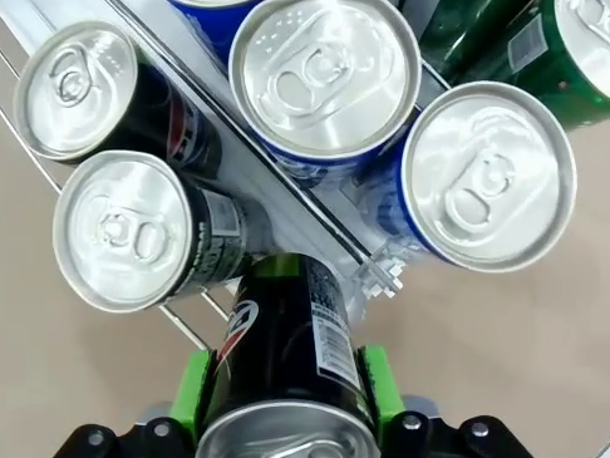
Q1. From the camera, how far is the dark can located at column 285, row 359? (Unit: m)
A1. 0.119m

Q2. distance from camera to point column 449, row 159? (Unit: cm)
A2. 11.6cm

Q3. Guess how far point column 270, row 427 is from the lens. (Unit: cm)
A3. 10.5cm

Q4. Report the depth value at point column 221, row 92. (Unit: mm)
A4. 254mm

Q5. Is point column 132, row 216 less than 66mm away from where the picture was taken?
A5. no

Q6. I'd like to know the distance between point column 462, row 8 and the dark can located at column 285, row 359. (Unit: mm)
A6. 146mm

